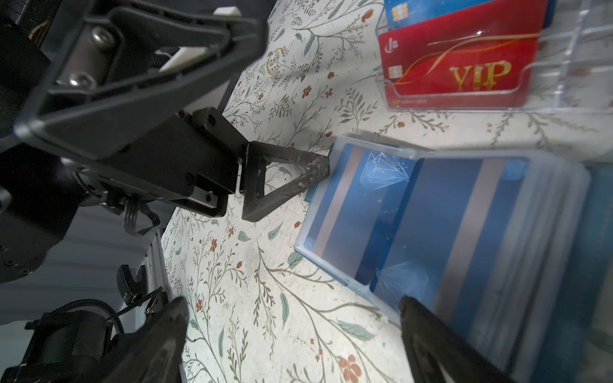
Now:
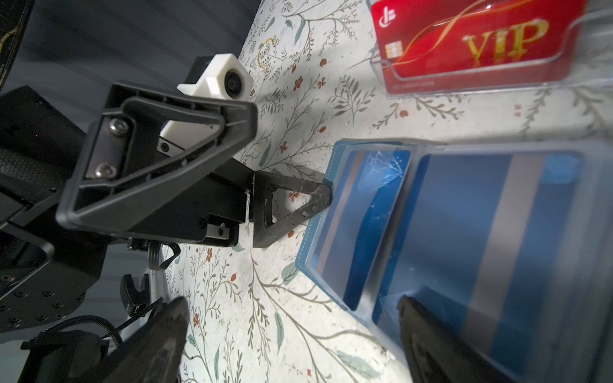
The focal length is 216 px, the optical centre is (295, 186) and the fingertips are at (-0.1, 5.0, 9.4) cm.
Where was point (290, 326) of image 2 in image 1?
[295, 304]
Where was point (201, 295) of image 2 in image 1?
[205, 282]
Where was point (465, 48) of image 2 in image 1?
[451, 76]
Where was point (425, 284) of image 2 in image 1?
[414, 257]
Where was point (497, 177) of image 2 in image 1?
[471, 175]
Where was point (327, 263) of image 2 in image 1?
[326, 248]
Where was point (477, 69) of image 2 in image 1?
[460, 93]
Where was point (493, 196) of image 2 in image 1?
[467, 189]
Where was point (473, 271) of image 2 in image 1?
[449, 247]
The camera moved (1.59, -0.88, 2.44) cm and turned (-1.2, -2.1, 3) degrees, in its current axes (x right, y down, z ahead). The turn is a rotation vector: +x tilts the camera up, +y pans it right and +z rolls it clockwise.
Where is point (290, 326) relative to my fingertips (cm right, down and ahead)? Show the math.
Same point in image 1: (295, 304)
Lens distortion: small
Corrected for the turn = (295, 304) rotated by (1.2, 2.1, -3) degrees = (309, 298)
Parallax in y = 298 - 326 = -28 px
Pixels from centre = 298 - 186 = 112 px
Depth = (focal length * move down - pixels from centre * move ahead) / parallax = (216 * (-0.88) - 112 * 2.44) / (-28) = (-190.08 - 273.28) / (-28) = -463.36 / (-28) = 16.5 cm
Right of the camera: about -0.4 cm
Down from the camera: about 10.1 cm
Offset = (right, down, depth) - fingertips = (-0.4, 10.1, 16.5) - (-0.1, 5.0, 9.4) = (-0.3, 5.1, 7.1) cm
Between the fingers? no
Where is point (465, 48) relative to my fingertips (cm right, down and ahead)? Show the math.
Same point in image 1: (451, 76)
Lens distortion: small
Corrected for the turn = (451, 76) rotated by (1.2, 2.1, -3) degrees = (459, 59)
Parallax in y = 59 - 48 = 11 px
Pixels from centre = 59 - 186 = -127 px
Depth = (focal length * move down - pixels from centre * move ahead) / parallax = (216 * (-0.88) - (-127) * 2.44) / 11 = (-190.08 - (-309.88)) / 11 = 119.8 / 11 = 10.9 cm
Right of the camera: about 8.6 cm
Down from the camera: about -6.6 cm
Offset = (right, down, depth) - fingertips = (8.6, -6.6, 10.9) - (-0.1, 5.0, 9.4) = (8.7, -11.6, 1.5) cm
Between the fingers? no
